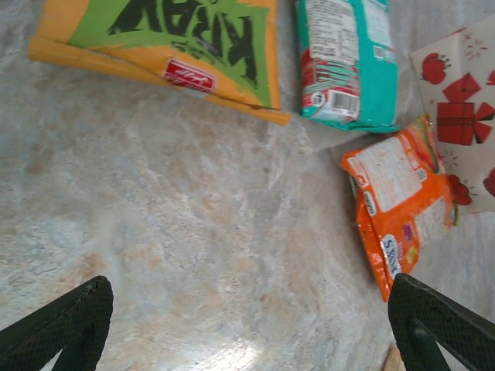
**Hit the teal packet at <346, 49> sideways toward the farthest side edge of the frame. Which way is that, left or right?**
Left

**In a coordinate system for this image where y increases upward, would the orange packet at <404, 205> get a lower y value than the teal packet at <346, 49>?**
Yes

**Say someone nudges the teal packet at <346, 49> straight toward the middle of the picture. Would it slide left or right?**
Left

